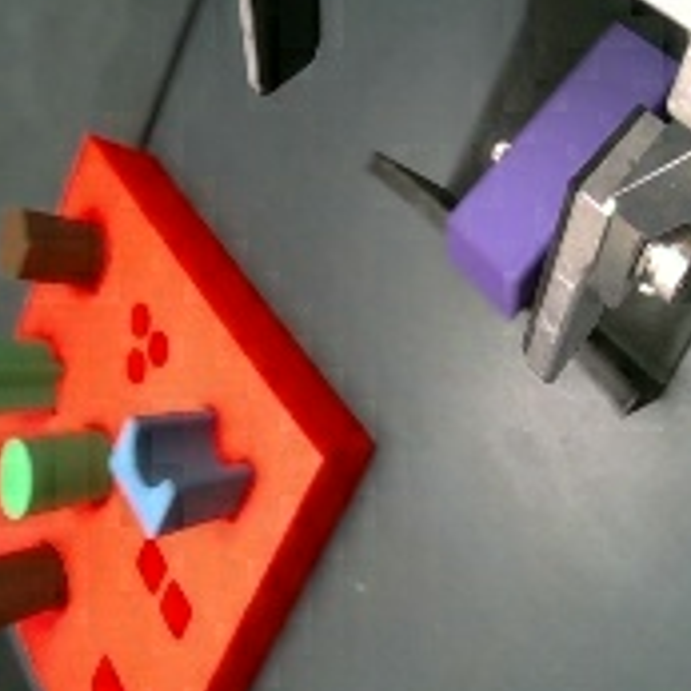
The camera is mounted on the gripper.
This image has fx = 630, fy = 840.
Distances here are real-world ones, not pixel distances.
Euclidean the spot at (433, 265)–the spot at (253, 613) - 16.1 centimeters
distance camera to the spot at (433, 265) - 31.4 centimeters
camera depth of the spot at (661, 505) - 25.7 centimeters
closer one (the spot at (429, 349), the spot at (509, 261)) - the spot at (509, 261)
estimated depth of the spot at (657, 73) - 23.1 centimeters
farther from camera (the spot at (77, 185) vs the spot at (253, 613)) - the spot at (77, 185)
